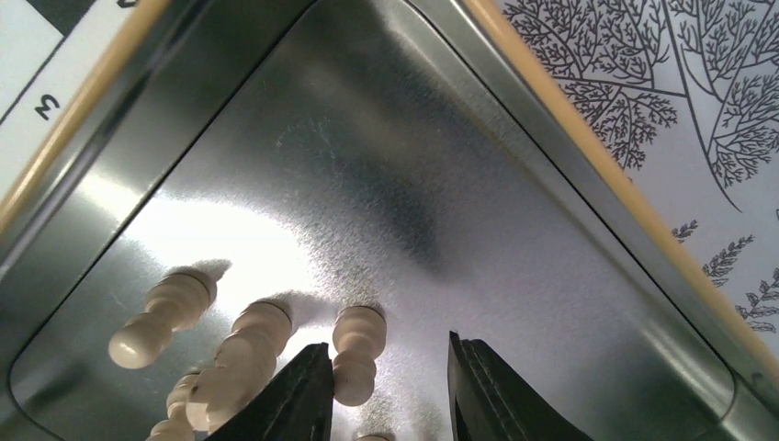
To center on the tan pawn seen at x=361, y=325, the arm must translate left.
Measured along the approach axis, the fingertips are short of the tan pawn seen at x=361, y=325 by 0.018m.
